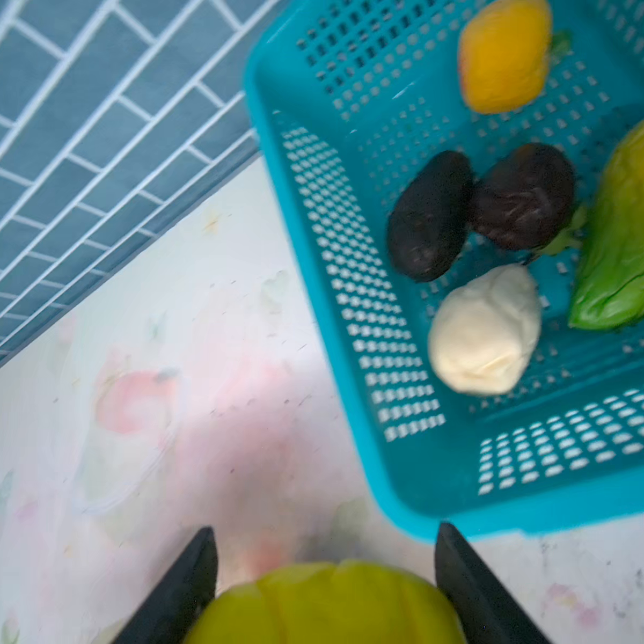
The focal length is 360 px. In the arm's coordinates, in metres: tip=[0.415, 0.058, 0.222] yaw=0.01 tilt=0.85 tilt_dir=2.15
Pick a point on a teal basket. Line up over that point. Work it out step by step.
Teal basket: at (410, 490)
Going straight down, the gripper lands at: (316, 542)
Gap right in the picture: about -0.011 m, ignoring height (the point only appears right of the landing spot because of the viewpoint)
Gap up in the picture: about -0.006 m, ignoring height (the point only appears above the landing spot because of the viewpoint)
Picture right, in the arm's axes = (cos(yaw), sin(yaw)) = (cos(0.01), sin(0.01)) = (1.000, 0.010)
Picture up, in the arm's axes = (-sin(yaw), cos(yaw)) = (-0.010, 1.000)
Move = gap right * picture right + gap up * picture up = -0.011 * (1.000, 0.010) + (-0.006) * (-0.010, 1.000) = (-0.011, -0.006) m
New position = tip + move = (0.415, 0.058) + (-0.011, -0.006) = (0.404, 0.052) m
Length of the move = sqrt((-0.011)^2 + (-0.006)^2) = 0.013 m
Lined up already (within 0.02 m)? 0.013 < 0.02, so yes
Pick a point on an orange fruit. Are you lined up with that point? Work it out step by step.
Orange fruit: at (502, 55)
Going straight down, the gripper lands at: (316, 542)
Gap right in the picture: about 0.055 m
Gap up in the picture: about 0.248 m
Picture right, in the arm's axes = (cos(yaw), sin(yaw)) = (cos(0.01), sin(0.01)) = (1.000, 0.010)
Picture up, in the arm's axes = (-sin(yaw), cos(yaw)) = (-0.010, 1.000)
Move = gap right * picture right + gap up * picture up = 0.055 * (1.000, 0.010) + 0.248 * (-0.010, 1.000) = (0.053, 0.249) m
New position = tip + move = (0.415, 0.058) + (0.053, 0.249) = (0.468, 0.307) m
Length of the move = sqrt(0.053^2 + 0.249^2) = 0.255 m
Lined up (within 0.02 m)? 0.255 >= 0.02, so no
